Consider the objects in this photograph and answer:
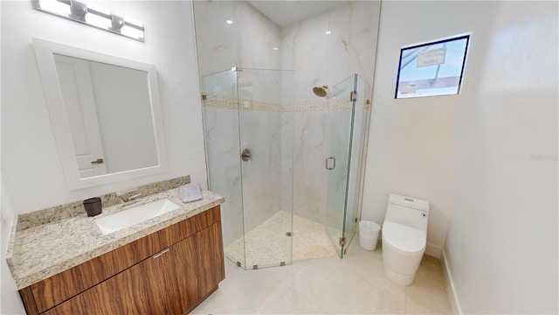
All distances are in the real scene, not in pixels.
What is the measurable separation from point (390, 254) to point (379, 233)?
571mm

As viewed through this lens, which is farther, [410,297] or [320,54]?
[320,54]

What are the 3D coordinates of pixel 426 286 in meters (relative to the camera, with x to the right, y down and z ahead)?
(1.34, 1.17, 1.74)

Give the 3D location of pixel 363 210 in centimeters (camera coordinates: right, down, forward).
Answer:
(108, 67, 244)

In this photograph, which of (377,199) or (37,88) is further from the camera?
(377,199)

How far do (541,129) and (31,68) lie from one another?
252 centimetres

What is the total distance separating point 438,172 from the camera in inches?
76.3

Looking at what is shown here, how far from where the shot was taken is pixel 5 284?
2.16 ft

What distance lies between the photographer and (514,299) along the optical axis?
872mm

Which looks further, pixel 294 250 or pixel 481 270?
pixel 294 250

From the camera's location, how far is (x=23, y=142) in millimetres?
1019

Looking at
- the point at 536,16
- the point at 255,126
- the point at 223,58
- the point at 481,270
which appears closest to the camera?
the point at 536,16

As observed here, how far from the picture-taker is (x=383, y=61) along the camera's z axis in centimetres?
205

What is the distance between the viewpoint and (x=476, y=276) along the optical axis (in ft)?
4.06

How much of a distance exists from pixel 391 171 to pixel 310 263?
1.35 m

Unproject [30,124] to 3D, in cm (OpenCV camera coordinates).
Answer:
(-134, -18, 103)

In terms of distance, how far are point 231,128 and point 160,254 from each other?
52.4 inches

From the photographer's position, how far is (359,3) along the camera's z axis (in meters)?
2.08

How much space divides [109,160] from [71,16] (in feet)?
2.86

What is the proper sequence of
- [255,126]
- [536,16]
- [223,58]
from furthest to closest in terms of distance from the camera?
[255,126]
[223,58]
[536,16]

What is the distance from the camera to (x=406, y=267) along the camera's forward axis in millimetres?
1664

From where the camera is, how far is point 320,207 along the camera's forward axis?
9.07ft

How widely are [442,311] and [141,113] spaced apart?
282cm
